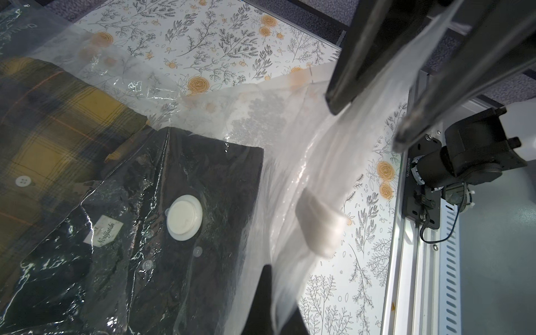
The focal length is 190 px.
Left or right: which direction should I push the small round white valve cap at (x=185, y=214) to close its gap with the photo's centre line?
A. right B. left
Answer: A
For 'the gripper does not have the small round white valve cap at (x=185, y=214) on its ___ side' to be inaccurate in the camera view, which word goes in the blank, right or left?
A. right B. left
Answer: B
